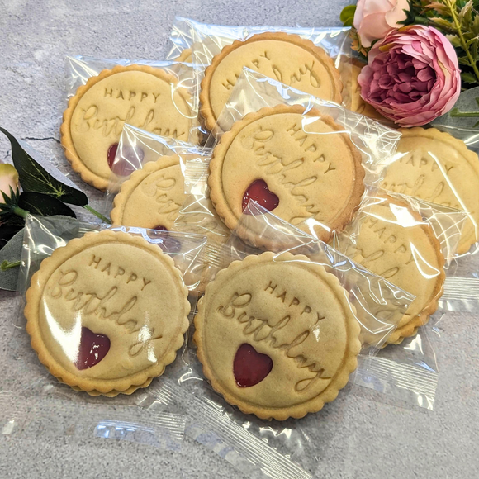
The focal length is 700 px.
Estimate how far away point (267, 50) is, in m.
0.350
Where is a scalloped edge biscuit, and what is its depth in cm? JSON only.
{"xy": [332, 386], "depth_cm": 29.0}
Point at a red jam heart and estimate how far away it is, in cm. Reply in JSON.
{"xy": [250, 366], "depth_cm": 29.3}
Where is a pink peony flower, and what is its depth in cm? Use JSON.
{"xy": [411, 76], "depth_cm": 32.6}
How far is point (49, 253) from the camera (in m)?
0.312
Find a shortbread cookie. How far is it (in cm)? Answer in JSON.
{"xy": [277, 335], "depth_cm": 28.9}
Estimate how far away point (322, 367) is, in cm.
28.8
